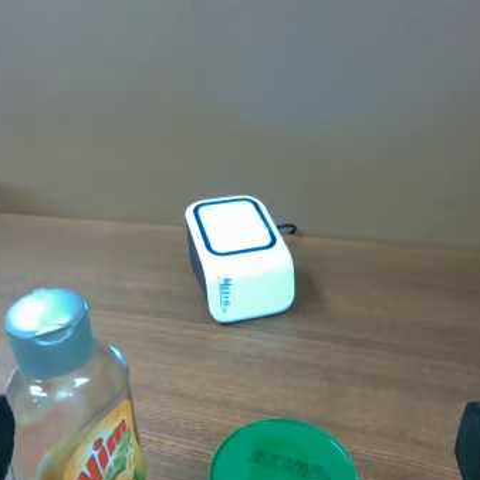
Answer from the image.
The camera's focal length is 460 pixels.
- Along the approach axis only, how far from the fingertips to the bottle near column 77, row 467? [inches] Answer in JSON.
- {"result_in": 2.6}
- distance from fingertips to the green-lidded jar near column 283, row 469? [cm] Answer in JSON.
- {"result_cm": 12.7}
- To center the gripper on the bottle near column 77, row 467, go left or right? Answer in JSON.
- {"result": "left"}
